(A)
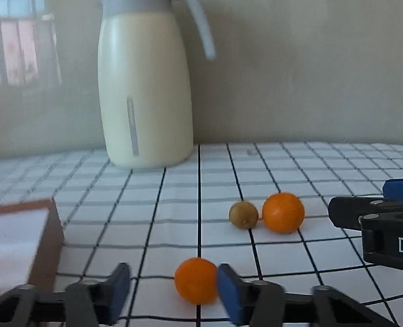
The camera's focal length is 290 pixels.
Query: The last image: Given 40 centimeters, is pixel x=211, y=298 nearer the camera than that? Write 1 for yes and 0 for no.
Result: 1
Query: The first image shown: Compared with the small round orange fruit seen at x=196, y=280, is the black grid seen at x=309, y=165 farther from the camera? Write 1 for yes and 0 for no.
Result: 1
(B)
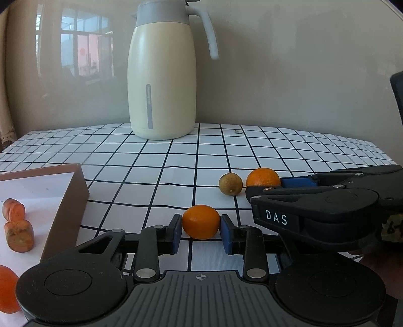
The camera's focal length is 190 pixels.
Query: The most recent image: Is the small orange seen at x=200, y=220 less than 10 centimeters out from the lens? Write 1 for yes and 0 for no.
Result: 0
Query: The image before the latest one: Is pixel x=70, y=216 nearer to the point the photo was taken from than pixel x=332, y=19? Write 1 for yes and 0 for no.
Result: 1
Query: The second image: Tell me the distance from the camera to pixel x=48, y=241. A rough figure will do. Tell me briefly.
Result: Depth: 10 centimeters.
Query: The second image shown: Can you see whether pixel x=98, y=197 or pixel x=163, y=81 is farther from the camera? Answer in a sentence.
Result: Pixel x=163, y=81 is further away.
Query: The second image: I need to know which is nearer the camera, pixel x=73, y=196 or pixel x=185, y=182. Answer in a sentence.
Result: Pixel x=73, y=196 is nearer.
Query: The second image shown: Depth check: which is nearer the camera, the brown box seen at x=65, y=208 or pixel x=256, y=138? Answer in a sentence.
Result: The brown box seen at x=65, y=208 is the nearer one.
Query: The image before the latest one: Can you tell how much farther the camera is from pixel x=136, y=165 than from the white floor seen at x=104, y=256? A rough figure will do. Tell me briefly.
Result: Around 16 centimeters deeper.
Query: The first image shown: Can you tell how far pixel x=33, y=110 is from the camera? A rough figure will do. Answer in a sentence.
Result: It's about 49 centimeters away.
